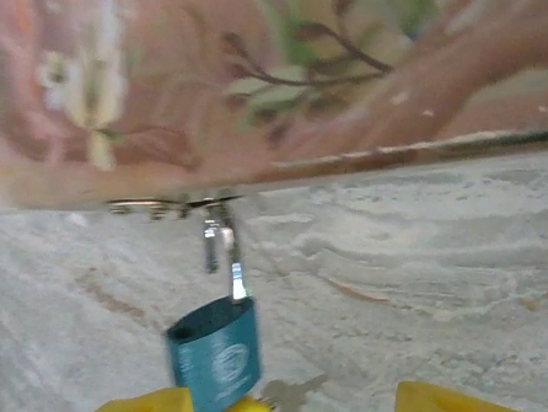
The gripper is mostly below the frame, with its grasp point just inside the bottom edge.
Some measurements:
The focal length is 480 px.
Q: How much approach distance remains between the fingertips and the pink picture-printed box at (x=92, y=68) (mm)? Just the number.
A: 34
Q: Distance from the jaw tips to the padlock at (x=211, y=343) along the approach axis (mm)? Just the number.
A: 20
Q: In the wrist camera image, what side-to-side and up-down translation aligns the tool tip with the pink picture-printed box at (x=92, y=68) (mm)?
A: 42 left, 60 up
Q: Need the left-right offset of the padlock at (x=211, y=343) wrt the fingertips. (Unit: mm)
A: 19 left
